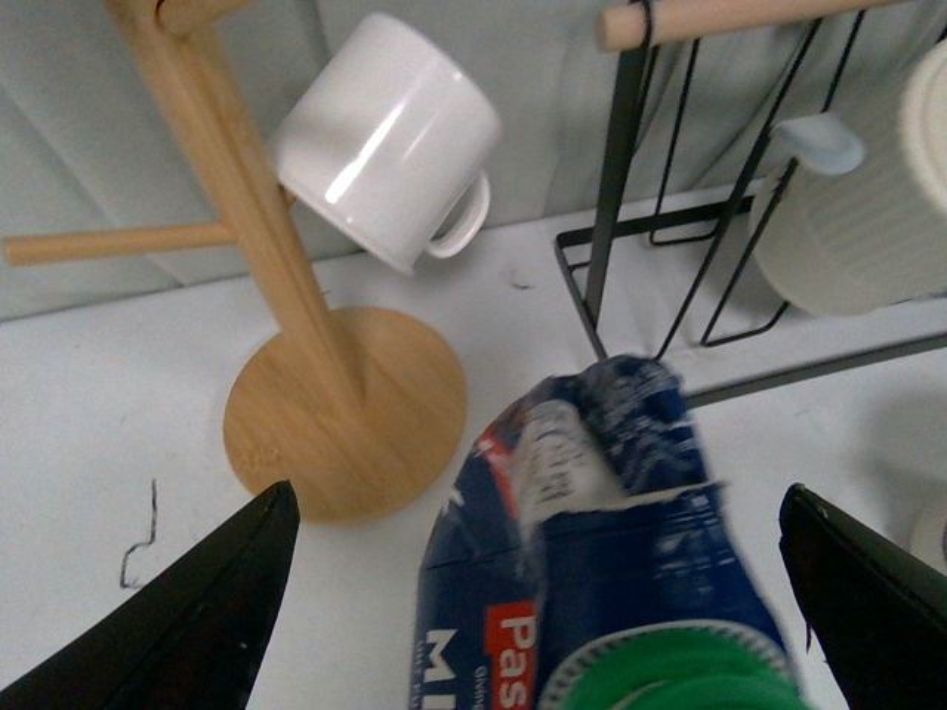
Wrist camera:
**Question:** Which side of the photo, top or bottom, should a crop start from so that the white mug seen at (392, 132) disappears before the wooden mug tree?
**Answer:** top

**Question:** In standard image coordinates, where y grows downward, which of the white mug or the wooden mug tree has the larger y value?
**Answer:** the wooden mug tree

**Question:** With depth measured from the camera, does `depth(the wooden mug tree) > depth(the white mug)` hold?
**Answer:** yes

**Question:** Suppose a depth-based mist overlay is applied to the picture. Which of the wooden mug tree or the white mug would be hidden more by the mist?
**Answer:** the wooden mug tree

